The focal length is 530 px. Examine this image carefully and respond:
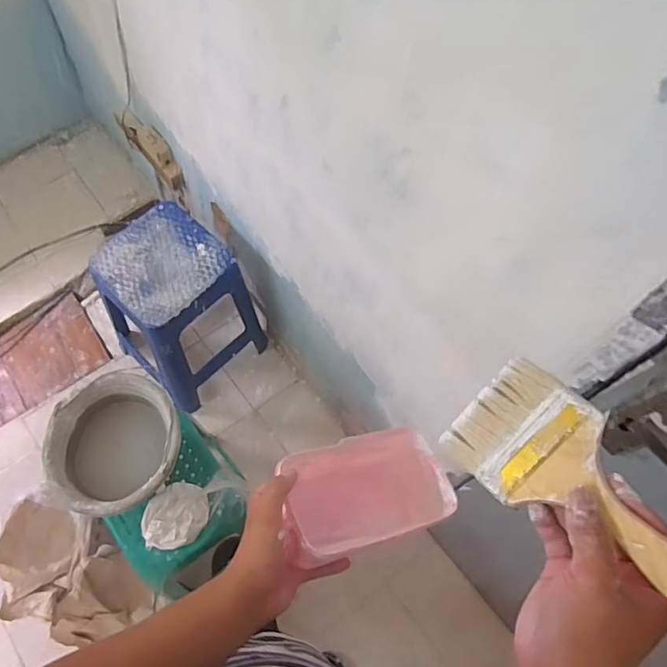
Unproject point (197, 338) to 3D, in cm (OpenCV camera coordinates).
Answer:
(-45.8, 2.2, 169.2)

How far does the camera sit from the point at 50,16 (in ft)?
5.821

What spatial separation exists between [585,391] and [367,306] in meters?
0.455

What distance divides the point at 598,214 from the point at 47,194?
75.09 inches

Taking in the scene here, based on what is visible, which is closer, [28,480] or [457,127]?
[457,127]

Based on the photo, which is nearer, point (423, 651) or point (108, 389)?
point (108, 389)

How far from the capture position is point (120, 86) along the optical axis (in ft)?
4.964

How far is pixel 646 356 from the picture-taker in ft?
1.862

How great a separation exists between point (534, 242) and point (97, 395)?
30.31 inches

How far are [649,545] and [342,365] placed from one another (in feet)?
3.150

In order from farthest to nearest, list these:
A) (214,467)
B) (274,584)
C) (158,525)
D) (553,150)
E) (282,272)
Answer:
(282,272) → (214,467) → (158,525) → (553,150) → (274,584)

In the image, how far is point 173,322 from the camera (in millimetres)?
1222

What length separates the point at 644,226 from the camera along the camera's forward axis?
0.494 meters

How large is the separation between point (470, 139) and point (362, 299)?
1.538ft

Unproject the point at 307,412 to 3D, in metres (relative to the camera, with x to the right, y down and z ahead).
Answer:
(-0.093, 0.251, 1.627)

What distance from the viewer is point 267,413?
1.606m

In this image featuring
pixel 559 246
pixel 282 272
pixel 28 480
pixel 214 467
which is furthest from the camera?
pixel 28 480

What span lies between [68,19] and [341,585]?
2.022 metres

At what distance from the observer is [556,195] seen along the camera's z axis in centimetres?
54.7

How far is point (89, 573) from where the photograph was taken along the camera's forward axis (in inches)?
39.67

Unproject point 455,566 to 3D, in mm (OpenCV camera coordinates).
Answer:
(305, 617, 1405)

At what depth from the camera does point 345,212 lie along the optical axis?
897 mm

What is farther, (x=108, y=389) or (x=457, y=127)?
(x=108, y=389)
